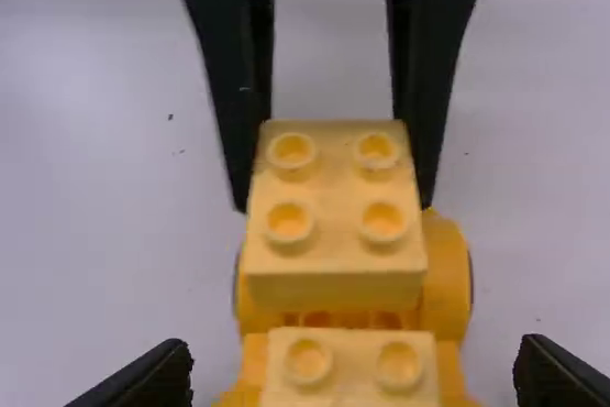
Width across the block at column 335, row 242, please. 32 millimetres
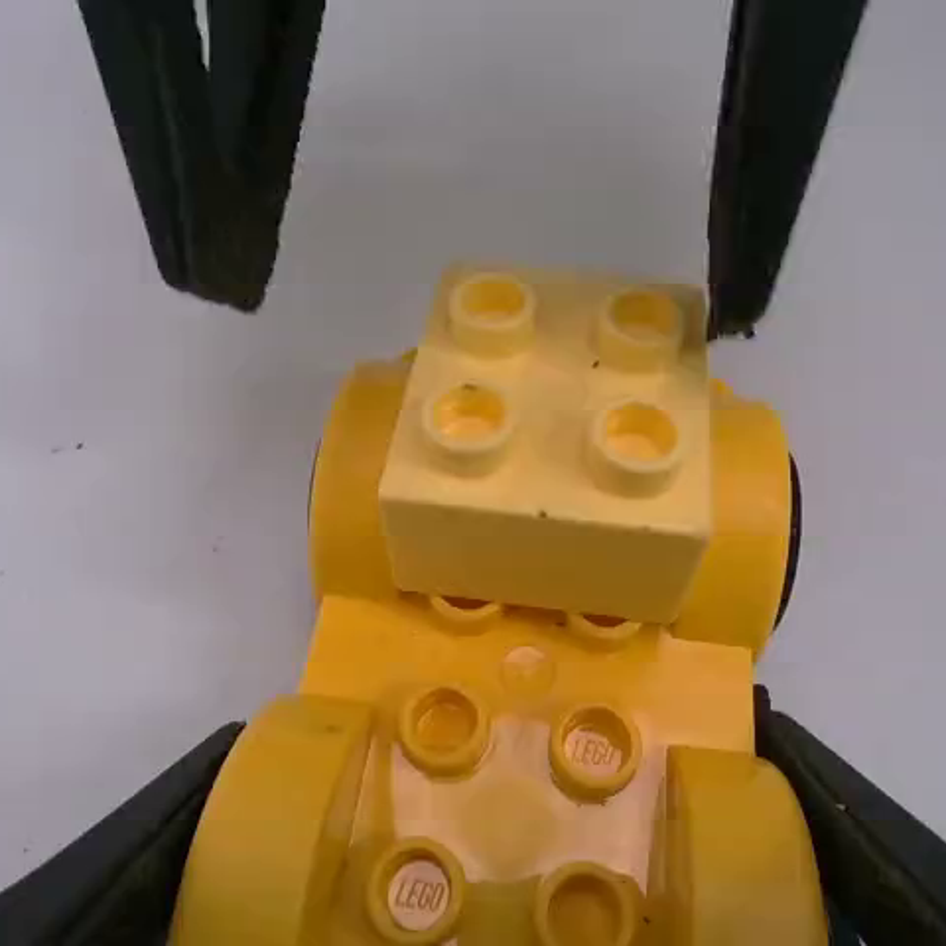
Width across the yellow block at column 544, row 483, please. 32 millimetres
